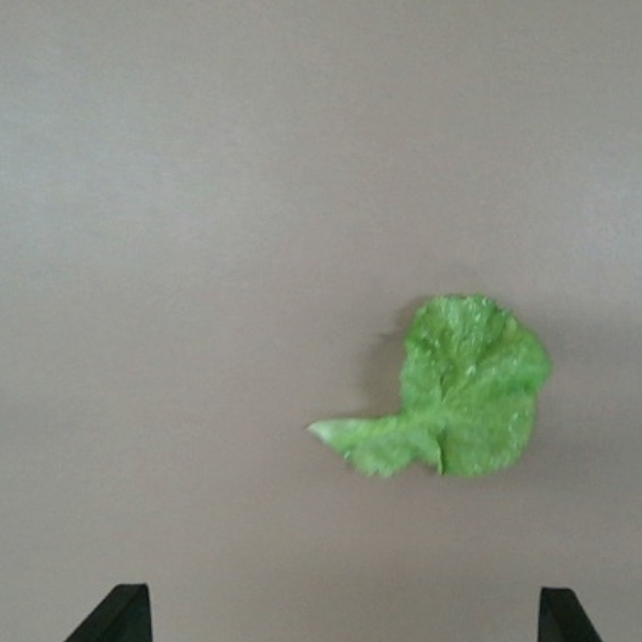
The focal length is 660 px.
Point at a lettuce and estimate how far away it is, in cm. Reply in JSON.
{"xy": [476, 367], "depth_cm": 46.1}
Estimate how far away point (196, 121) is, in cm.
41.8
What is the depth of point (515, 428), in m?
0.469
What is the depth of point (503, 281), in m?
0.462
